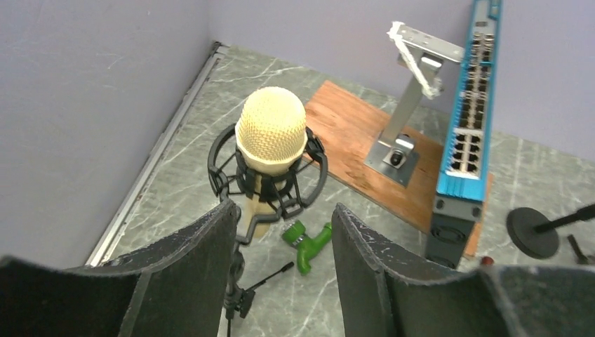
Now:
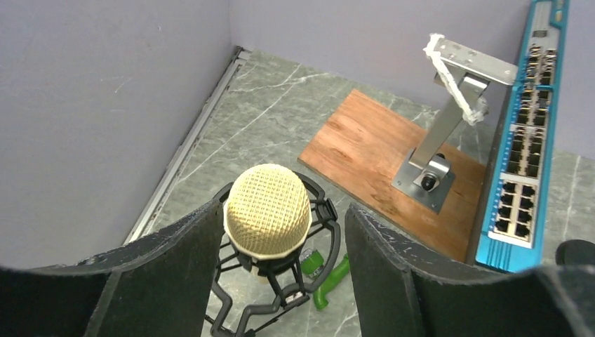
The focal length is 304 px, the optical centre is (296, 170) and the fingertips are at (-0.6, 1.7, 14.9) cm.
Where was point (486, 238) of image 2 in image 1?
[444, 175]
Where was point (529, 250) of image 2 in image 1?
[477, 181]
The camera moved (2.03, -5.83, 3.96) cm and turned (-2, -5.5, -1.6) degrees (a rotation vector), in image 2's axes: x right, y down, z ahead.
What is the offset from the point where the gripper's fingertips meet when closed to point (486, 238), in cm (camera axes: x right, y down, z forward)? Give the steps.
Same point in image 1: (444, 175)
Lens distortion: small
With the camera's turn undone = (444, 175) rotated by (2, 5.5, 1.6) degrees = (482, 169)
Disparity in y = 169 − 238 = -69 px
Pixels from centre = 169 − 170 = -1 px
Depth = (focal length × move down − pixels from centre × move ahead) ÷ disparity = (304 × (-5.83) − (-1) × 3.96) ÷ (-69) = (-1772.32 − (-3.96)) ÷ (-69) = -1768.36 ÷ (-69) = 25.6 cm
Right of the camera ≈ 16.2 cm
Down from the camera ≈ 5.8 cm
From the fingertips = (right, down, depth) − fingertips = (16.2, 5.8, 25.6) − (-0.6, 1.7, 14.9) = (16.8, 4.1, 10.7) cm
Is that point where the fingertips would close? no
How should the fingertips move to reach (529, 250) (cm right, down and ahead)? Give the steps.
Same point in image 1: (477, 181)
Lens distortion: small
With the camera's turn undone = (477, 181) rotated by (2, 5.5, 1.6) degrees = (519, 177)
Disparity in y = 177 − 250 = -73 px
Pixels from centre = 177 − 170 = 7 px
Depth = (focal length × move down − pixels from centre × move ahead) ÷ disparity = (304 × (-5.83) − 7 × 3.96) ÷ (-73) = (-1772.32 − 27.72) ÷ (-73) = -1800.04 ÷ (-73) = 24.7 cm
Right of the camera ≈ 19.2 cm
Down from the camera ≈ 6.6 cm
From the fingertips = (right, down, depth) − fingertips = (19.2, 6.6, 24.7) − (-0.6, 1.7, 14.9) = (19.8, 4.9, 9.8) cm
Is that point where the fingertips would close? no
